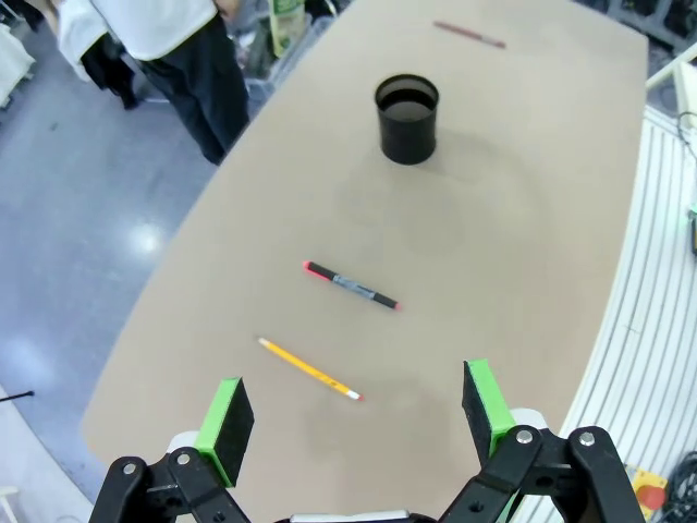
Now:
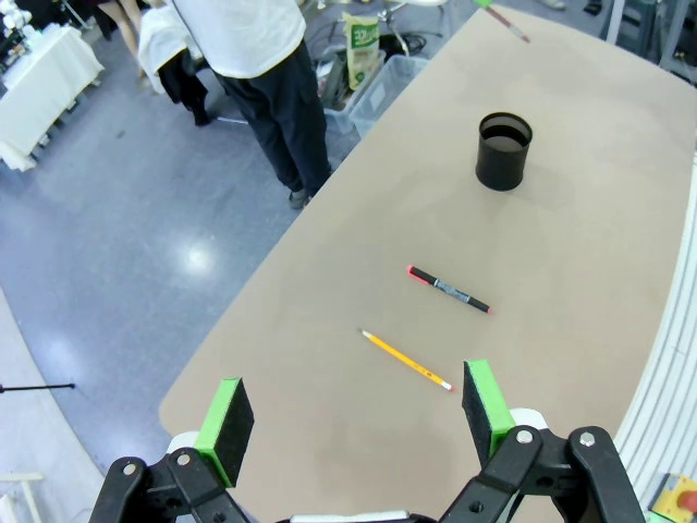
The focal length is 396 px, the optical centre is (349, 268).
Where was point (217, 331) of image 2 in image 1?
[120, 346]
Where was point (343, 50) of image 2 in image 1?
[267, 17]
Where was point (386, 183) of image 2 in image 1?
[280, 167]
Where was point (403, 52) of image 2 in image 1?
[330, 14]
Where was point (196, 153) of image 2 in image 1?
[126, 137]
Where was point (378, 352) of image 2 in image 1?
[277, 361]
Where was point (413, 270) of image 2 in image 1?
[310, 266]
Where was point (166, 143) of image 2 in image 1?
[96, 130]
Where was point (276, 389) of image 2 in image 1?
[180, 405]
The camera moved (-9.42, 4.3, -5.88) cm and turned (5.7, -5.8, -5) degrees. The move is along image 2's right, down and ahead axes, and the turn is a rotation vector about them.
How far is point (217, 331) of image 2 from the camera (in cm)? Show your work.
In image 1: (120, 346)
Lens distortion: too large to triangulate
Estimated depth ≈ 60.8 cm
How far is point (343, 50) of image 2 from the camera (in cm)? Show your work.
In image 1: (267, 17)
Lens distortion: too large to triangulate
Estimated depth ≈ 182.5 cm
